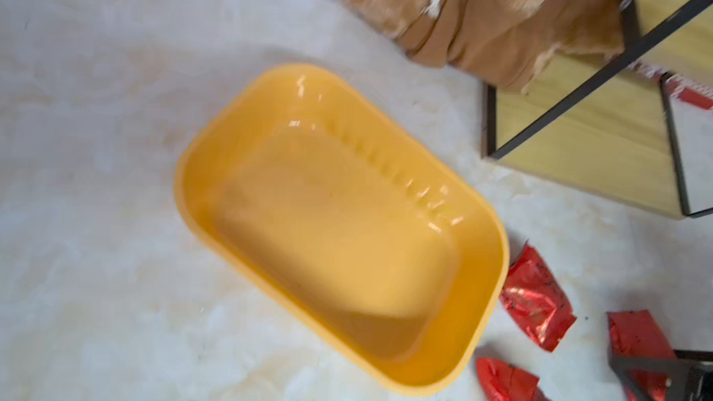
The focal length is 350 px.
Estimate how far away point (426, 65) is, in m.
0.383
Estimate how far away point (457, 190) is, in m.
0.297
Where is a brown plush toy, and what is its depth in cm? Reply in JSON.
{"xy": [484, 13], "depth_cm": 30.1}
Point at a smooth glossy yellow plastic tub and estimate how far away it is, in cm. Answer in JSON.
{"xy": [317, 197], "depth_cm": 31.8}
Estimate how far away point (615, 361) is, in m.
0.351
